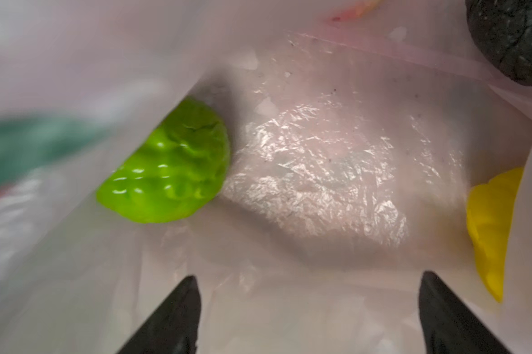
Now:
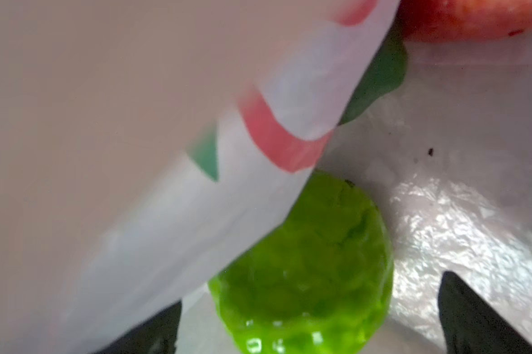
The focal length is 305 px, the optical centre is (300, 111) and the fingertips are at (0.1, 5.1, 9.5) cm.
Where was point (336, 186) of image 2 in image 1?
[199, 104]
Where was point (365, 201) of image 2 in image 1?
[216, 117]
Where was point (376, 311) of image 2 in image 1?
[211, 179]
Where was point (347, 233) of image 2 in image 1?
[200, 126]
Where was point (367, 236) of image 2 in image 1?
[213, 132]
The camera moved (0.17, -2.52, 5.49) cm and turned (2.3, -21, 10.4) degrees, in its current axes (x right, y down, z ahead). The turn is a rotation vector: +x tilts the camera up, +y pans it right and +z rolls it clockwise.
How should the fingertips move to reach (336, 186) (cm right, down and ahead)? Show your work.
In image 1: (199, 104)
Lens distortion: small, but non-square pixels can throw off triangulation
Depth by eye: about 14.0 cm
Right of the camera: about 1.7 cm
Down from the camera: about 3.2 cm
From the fingertips = (right, down, depth) - fingertips = (1.7, 3.2, 14.0) - (0.1, 5.1, 9.5) = (1.6, -1.9, 4.5) cm
If I closed now, would that point be between the fingertips? no
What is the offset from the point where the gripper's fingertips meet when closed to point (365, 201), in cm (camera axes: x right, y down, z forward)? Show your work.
In image 1: (216, 117)
Lens distortion: small, but non-square pixels can throw off triangulation
Depth by eye: about 13.9 cm
Right of the camera: about 3.0 cm
Down from the camera: about 3.8 cm
From the fingertips = (right, down, depth) - fingertips = (3.0, 3.8, 13.9) - (0.1, 5.1, 9.5) = (2.9, -1.3, 4.4) cm
If I closed now, would that point be between the fingertips? no
